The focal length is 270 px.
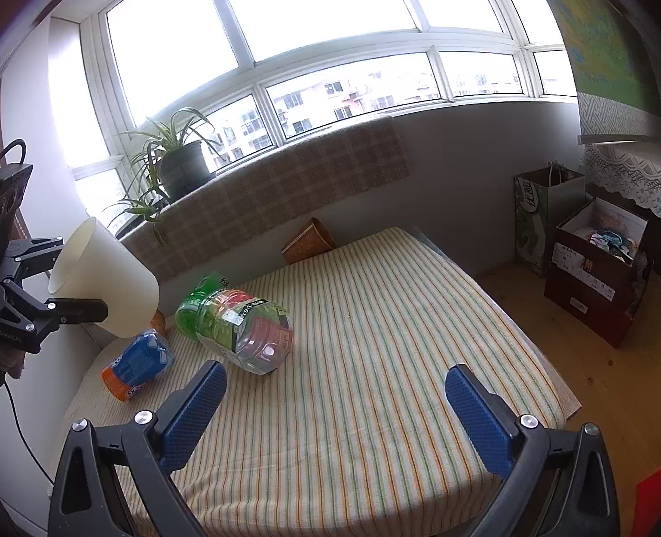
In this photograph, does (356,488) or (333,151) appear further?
(333,151)

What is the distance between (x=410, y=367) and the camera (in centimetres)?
22.1

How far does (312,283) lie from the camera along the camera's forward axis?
40.3 centimetres

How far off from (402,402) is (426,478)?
72mm

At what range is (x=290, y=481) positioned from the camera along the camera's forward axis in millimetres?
159

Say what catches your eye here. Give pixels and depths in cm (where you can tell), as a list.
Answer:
- potted plant [182,163]: 52.3 cm
- box [598,270]
- green bottle [199,298]
- brown paper cup [308,240]: 46.5 cm
- striped table [396,339]: 25.6 cm
- paper bag [543,215]: 45.4 cm

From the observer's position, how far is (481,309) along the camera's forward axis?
9.46 inches

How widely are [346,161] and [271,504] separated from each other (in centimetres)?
49.6

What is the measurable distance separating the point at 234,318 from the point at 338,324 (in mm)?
122

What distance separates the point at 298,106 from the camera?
1.051m

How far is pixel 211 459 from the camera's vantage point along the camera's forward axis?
19.1cm

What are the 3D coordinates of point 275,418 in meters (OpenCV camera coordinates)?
(-0.053, 0.142, 0.219)

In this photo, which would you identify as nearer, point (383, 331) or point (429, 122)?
point (383, 331)

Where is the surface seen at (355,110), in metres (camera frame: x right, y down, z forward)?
(0.118, -0.758, 1.100)

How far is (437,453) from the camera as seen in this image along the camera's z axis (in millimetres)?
146

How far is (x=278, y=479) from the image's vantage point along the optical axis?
163 mm

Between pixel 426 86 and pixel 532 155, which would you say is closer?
pixel 532 155

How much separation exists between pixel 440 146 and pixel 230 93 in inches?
38.41
